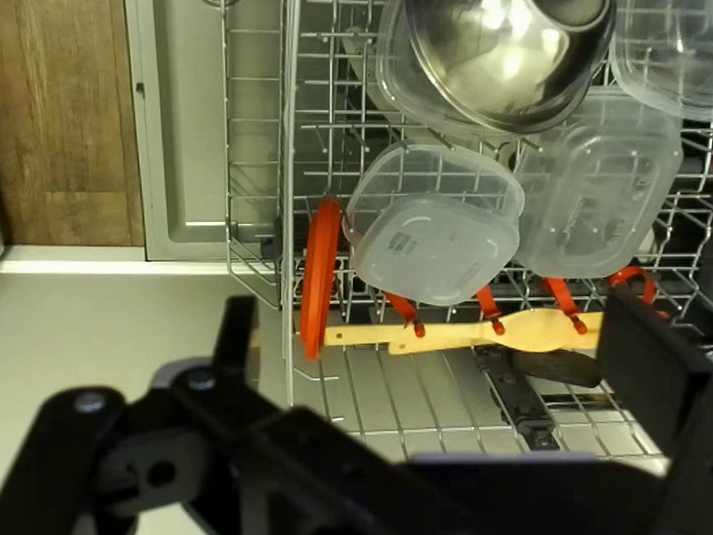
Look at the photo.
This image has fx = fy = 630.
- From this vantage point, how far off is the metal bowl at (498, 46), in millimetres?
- About 530 millimetres
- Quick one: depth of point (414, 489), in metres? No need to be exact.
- About 0.08 metres
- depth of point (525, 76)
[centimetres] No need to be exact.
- About 54 centimetres
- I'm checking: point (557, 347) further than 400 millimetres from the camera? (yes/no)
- Yes
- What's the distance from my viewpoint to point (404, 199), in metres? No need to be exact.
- About 0.57 metres
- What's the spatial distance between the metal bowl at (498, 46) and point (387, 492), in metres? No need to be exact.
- About 0.51 metres
